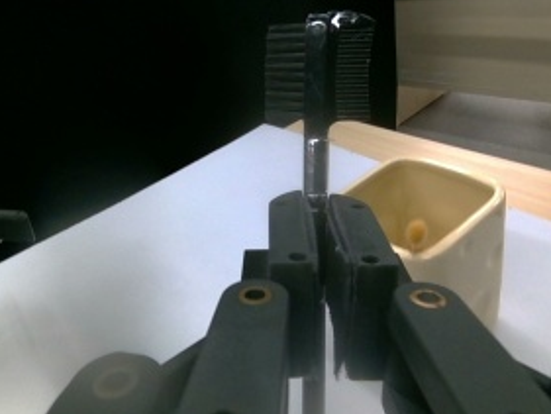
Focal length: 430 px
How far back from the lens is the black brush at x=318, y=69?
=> I'd say 0.084 meters.
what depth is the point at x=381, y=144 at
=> Maybe 0.568 meters.
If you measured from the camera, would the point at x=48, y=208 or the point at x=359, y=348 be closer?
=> The closer one is the point at x=359, y=348.
